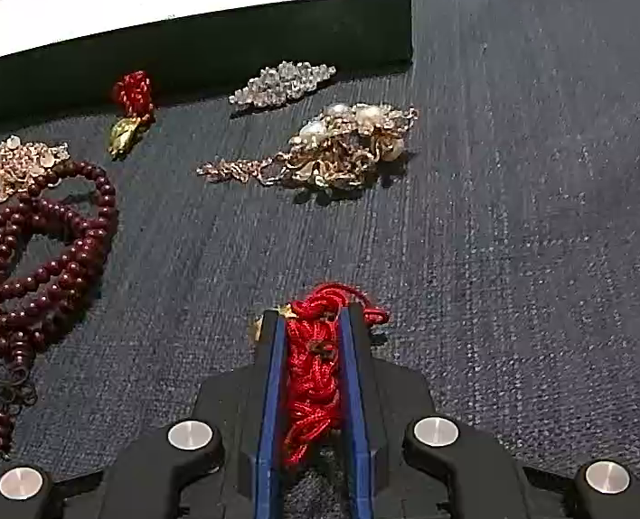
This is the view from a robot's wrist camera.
<question>Find the depth of pixel 504,56. Answer in cm.</question>
<answer>21.9</answer>
<question>Find the depth of pixel 595,56. Answer in cm.</question>
<answer>21.2</answer>
<question>Find the depth of pixel 99,23. Answer in cm.</question>
<answer>30.1</answer>
<question>Find the depth of pixel 288,128. Answer in cm.</question>
<answer>20.6</answer>
